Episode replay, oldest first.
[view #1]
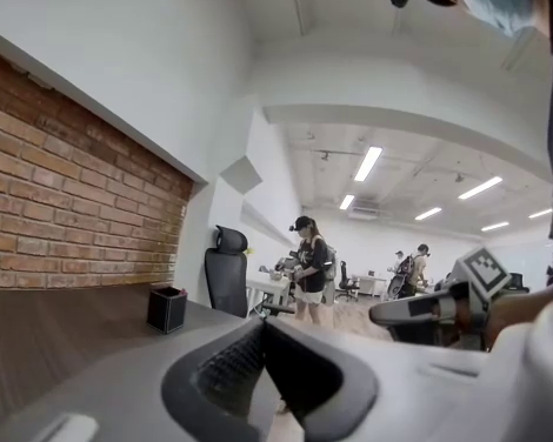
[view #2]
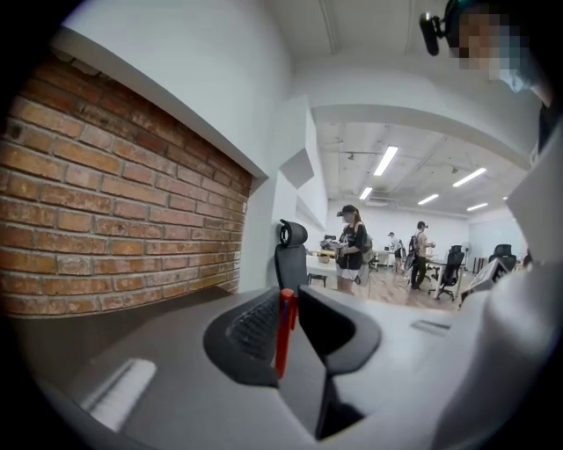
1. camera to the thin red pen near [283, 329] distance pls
About 0.10 metres
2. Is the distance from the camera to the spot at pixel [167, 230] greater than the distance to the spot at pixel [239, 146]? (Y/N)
N
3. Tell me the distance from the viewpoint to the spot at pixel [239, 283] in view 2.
About 0.80 metres
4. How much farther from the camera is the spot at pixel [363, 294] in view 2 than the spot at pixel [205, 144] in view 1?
1.29 metres
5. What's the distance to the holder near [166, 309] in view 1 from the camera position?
About 0.41 metres
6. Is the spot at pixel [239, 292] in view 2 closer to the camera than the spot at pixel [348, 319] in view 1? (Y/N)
Y
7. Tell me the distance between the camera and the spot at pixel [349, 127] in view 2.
About 2.03 metres
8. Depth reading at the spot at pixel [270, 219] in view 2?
About 0.77 metres
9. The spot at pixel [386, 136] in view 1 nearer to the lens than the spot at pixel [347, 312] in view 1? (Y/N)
Y
